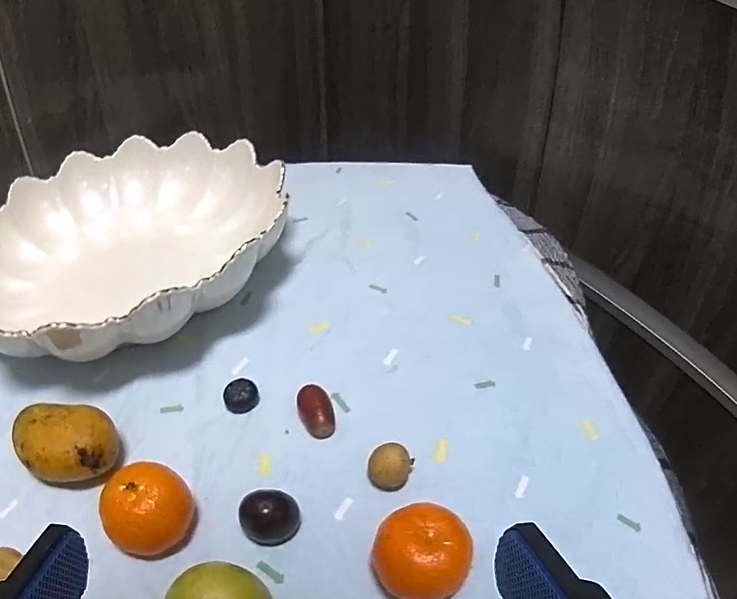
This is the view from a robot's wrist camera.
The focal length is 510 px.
how far away is pixel (46, 115) from the camera in this shot
Give it in cm. Tell me briefly. Answer: Roughly 48.8 cm from the viewpoint.
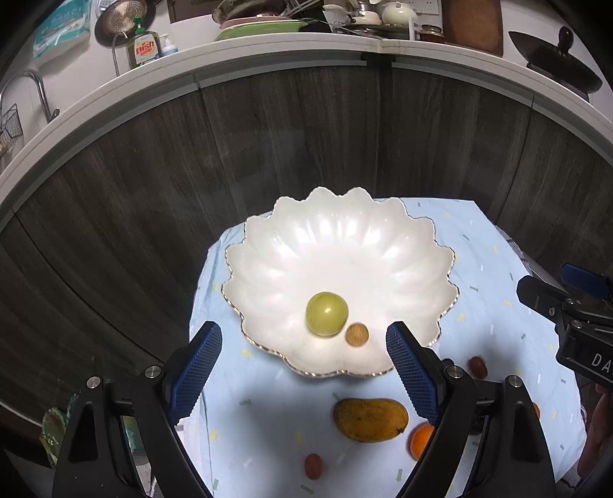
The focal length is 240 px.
how far away is pixel (317, 110) from the camera in this shot
Give it in cm. Tell me briefly. Answer: Roughly 42.6 cm from the viewpoint.
